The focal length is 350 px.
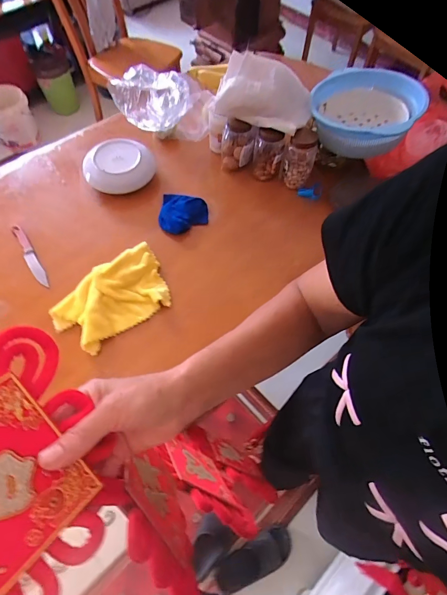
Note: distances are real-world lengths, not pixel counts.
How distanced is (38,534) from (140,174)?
2.630 feet

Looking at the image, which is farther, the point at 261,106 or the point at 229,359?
the point at 261,106

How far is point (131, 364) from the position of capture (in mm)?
731

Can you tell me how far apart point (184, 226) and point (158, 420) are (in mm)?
621

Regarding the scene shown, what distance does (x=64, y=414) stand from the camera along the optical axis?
0.970 ft

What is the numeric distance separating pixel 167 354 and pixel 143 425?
46.2 cm

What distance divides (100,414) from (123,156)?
745 millimetres

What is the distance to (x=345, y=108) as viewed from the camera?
0.92 metres

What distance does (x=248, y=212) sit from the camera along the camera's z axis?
898 millimetres

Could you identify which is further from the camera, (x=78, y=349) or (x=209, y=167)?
(x=209, y=167)

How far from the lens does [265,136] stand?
0.82 meters

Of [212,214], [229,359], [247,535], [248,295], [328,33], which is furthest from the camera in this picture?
[328,33]

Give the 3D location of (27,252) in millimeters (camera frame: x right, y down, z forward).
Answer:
(-459, -105, 807)

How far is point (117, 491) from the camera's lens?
307 millimetres

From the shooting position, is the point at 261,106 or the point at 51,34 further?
the point at 51,34

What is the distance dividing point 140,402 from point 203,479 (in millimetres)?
305

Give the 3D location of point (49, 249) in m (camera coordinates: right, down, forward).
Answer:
(-0.412, -0.115, 0.816)

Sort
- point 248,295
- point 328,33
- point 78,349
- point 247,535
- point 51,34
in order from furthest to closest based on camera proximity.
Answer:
point 328,33
point 51,34
point 248,295
point 78,349
point 247,535

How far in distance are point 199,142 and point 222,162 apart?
0.410 ft

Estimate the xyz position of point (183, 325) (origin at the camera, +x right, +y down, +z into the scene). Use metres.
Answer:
(-0.088, 0.062, 0.759)

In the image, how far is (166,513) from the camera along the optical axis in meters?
0.36

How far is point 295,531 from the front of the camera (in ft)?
3.65

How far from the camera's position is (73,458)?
0.26m
